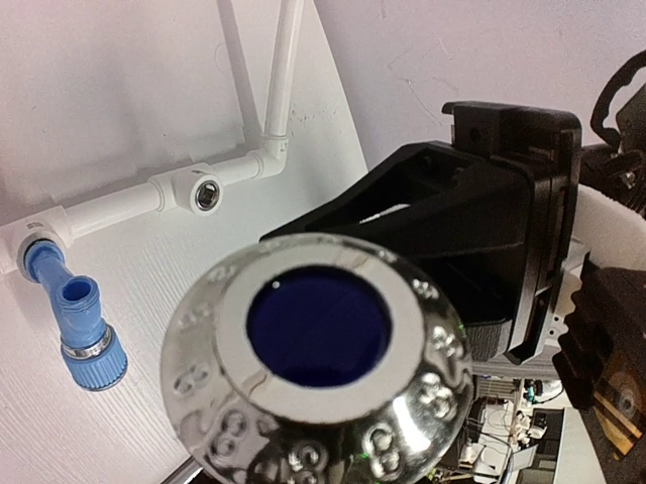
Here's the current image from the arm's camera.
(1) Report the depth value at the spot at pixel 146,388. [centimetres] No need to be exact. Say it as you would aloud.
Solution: twenty-eight centimetres
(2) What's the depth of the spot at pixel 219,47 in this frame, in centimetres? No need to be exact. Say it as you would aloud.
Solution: thirty-six centimetres
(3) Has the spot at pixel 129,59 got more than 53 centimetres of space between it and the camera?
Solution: nope
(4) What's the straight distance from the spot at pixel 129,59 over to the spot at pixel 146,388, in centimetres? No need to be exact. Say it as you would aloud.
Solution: thirty-two centimetres
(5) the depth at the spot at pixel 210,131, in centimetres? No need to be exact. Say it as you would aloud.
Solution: thirty-six centimetres
